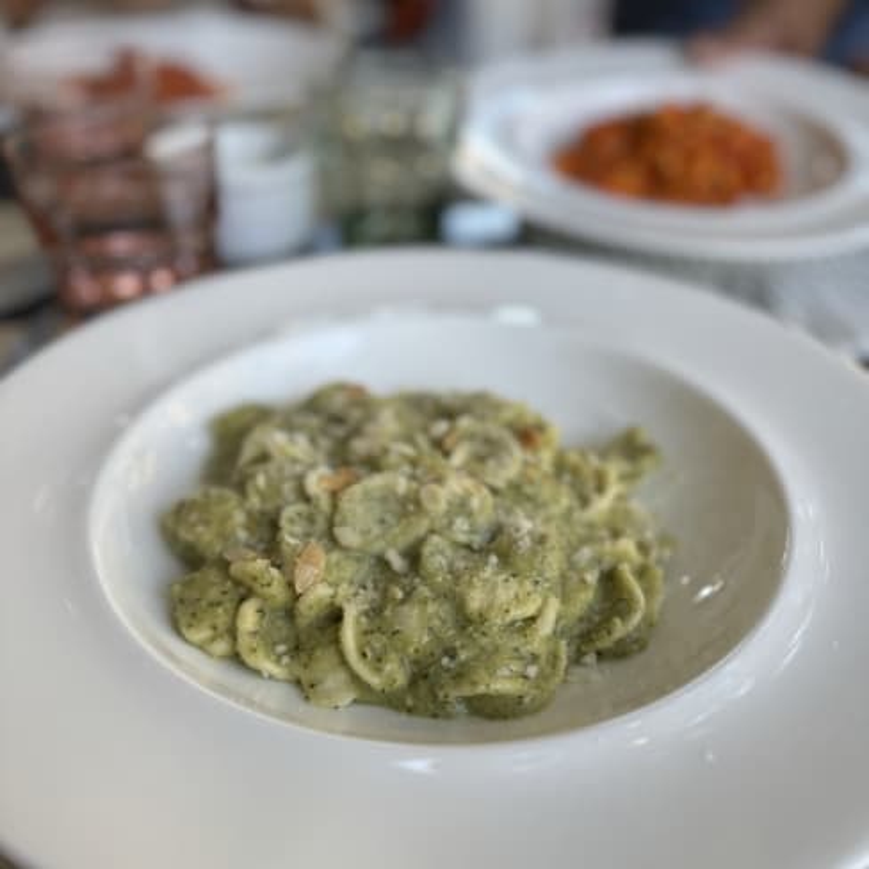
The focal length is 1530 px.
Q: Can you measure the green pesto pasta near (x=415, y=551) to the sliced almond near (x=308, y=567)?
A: 34 millimetres
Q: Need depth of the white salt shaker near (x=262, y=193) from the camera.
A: 649 millimetres
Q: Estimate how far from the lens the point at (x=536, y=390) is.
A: 572 millimetres
